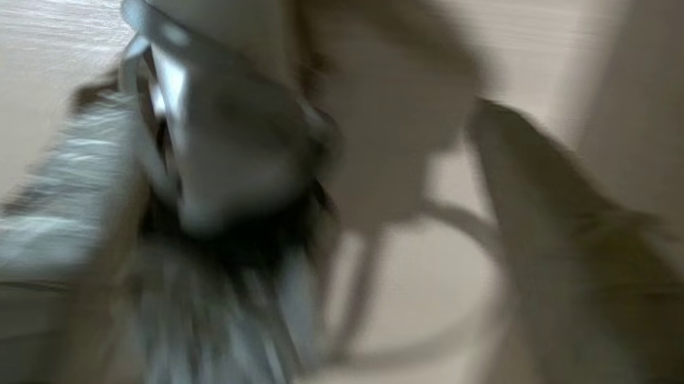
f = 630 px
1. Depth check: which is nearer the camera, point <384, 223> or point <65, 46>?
point <65, 46>
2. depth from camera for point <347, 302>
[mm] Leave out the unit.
243
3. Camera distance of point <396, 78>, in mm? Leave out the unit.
206
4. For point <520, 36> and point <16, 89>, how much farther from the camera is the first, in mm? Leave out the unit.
33
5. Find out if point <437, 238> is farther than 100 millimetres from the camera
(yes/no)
yes
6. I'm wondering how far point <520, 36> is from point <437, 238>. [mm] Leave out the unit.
76
